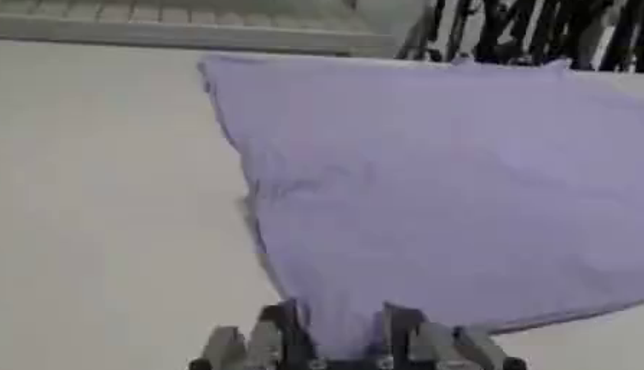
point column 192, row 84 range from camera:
48.4 cm.
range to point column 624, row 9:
137.9 cm.
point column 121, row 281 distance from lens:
23.2 cm.
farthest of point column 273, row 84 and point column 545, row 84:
Point column 545, row 84.
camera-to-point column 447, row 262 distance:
27.3 cm.
